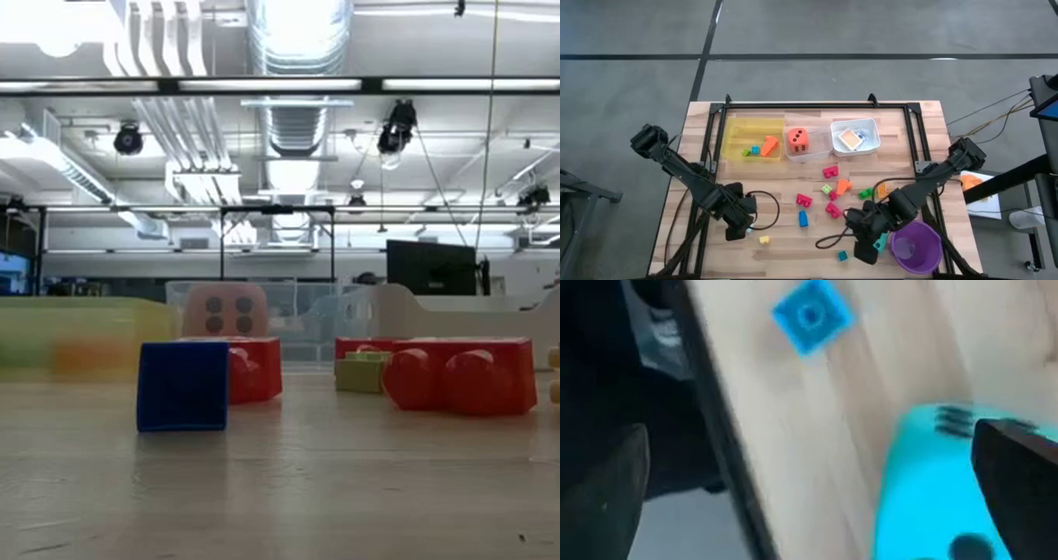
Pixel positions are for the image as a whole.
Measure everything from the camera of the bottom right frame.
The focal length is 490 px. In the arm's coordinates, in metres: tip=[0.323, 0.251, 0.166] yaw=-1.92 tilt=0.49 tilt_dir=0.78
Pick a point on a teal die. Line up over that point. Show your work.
Teal die: at (962, 505)
Spot straight below the gripper: (934, 356)
Error right in the picture: about 0.024 m
Error up in the picture: about -0.046 m
Picture right, in the arm's axes = (cos(yaw), sin(yaw)) = (cos(-1.92), sin(-1.92)) = (-0.342, -0.940)
Picture up, in the arm's axes = (-sin(yaw), cos(yaw)) = (0.940, -0.342)
Move = error right * picture right + error up * picture up = 0.024 * (-0.342, -0.940) + (-0.046) * (0.940, -0.342) = (-0.051, -0.007) m
Target = tip + move = (0.323, 0.251) + (-0.051, -0.007) = (0.272, 0.244) m
Length of the move = sqrt((-0.051)^2 + (-0.007)^2) = 0.051 m
Already lined up (within 0.02 m)? 0.051 >= 0.02, so no
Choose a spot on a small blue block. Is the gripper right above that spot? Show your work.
Small blue block: at (813, 314)
Spot straight below the gripper: (934, 356)
Error right in the picture: about -0.060 m
Error up in the picture: about 0.022 m
Picture right, in the arm's axes = (cos(yaw), sin(yaw)) = (cos(-1.92), sin(-1.92)) = (-0.342, -0.940)
Picture up, in the arm's axes = (-sin(yaw), cos(yaw)) = (0.940, -0.342)
Move = error right * picture right + error up * picture up = -0.060 * (-0.342, -0.940) + 0.022 * (0.940, -0.342) = (0.041, 0.049) m
Target = tip + move = (0.323, 0.251) + (0.041, 0.049) = (0.364, 0.300) m
Length of the move = sqrt(0.041^2 + 0.049^2) = 0.064 m
Lined up (within 0.02 m)? 0.064 >= 0.02, so no
